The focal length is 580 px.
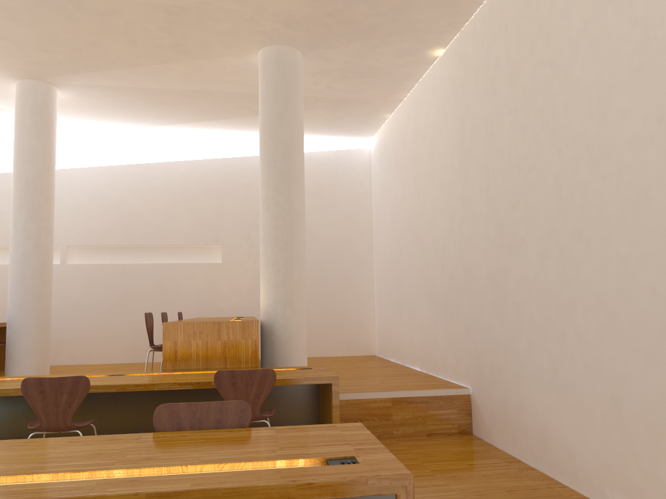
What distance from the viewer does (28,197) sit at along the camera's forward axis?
6.20m

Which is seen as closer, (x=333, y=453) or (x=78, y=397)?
(x=333, y=453)

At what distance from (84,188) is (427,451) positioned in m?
6.17

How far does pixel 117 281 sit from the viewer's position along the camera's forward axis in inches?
317

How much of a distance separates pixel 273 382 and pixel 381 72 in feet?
12.2

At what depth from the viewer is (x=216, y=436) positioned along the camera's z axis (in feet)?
6.99

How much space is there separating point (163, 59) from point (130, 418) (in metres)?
3.47

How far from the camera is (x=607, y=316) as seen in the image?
3.02m

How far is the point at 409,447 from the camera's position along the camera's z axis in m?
4.39

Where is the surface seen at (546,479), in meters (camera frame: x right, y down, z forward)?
(1.30, 1.41, 3.52)

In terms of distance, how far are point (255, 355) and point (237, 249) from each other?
386 cm

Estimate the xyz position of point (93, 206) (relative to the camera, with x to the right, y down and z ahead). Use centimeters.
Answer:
(-337, -61, 812)

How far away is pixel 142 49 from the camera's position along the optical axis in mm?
5566

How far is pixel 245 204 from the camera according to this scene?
27.7ft

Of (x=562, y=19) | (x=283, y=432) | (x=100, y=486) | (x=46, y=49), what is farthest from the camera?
(x=46, y=49)

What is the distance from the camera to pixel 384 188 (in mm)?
7905

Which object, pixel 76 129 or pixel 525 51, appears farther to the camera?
pixel 76 129

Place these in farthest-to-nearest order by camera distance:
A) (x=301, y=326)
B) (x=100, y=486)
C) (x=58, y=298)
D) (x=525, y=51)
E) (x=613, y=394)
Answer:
(x=58, y=298) > (x=301, y=326) > (x=525, y=51) > (x=613, y=394) > (x=100, y=486)

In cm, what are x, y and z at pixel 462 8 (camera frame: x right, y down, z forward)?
(105, -195, 468)

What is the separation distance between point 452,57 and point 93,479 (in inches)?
185

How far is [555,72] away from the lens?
3513 mm

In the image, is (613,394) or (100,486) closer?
(100,486)

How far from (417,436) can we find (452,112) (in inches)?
113
